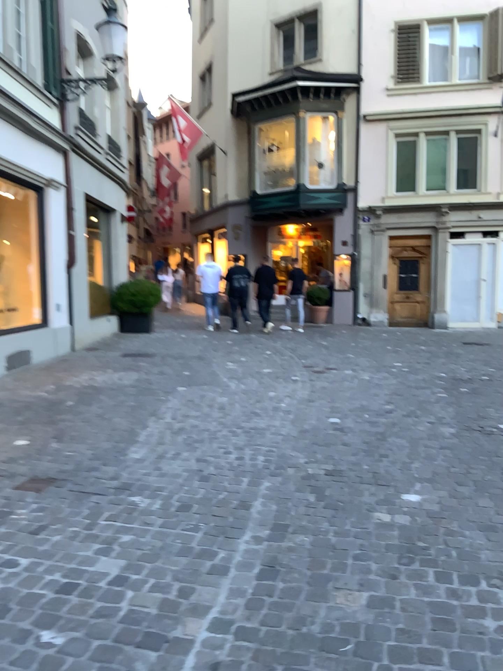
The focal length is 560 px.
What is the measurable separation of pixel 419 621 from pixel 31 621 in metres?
1.38

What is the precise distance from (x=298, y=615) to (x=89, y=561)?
3.10 ft

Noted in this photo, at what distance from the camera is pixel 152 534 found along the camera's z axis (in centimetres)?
265

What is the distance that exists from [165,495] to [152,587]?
2.94ft

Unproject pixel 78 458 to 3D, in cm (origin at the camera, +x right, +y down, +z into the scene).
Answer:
(-112, 85, 366)

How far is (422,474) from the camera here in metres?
3.38

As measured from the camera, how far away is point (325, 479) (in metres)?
3.34

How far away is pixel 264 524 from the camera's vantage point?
2771 millimetres

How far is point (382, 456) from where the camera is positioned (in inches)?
147

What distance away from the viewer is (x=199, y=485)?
3.27 metres

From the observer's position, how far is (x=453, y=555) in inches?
95.0

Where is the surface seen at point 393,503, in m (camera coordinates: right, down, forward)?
(0.76, 0.93, 2.97)

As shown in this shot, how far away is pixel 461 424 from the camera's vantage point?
4.45 metres

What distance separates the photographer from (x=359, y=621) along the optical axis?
200cm

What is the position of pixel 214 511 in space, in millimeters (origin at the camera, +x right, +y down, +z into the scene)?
(-186, 956, 2920)
